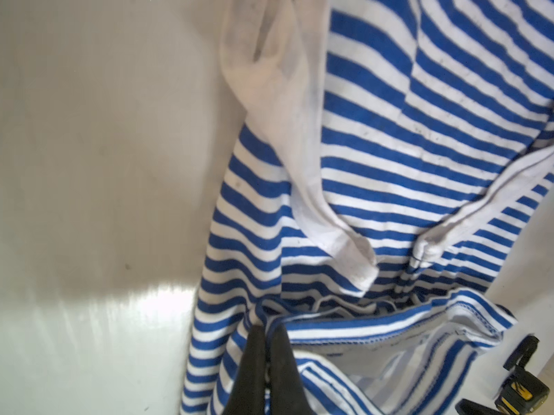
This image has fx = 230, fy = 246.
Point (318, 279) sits 110 mm from the camera.
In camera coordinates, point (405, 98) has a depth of 91 mm.
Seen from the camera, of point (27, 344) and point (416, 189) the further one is point (416, 189).
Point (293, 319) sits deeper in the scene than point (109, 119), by 39 mm.
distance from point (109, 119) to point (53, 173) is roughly 22 mm
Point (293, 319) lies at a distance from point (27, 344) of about 97 mm.
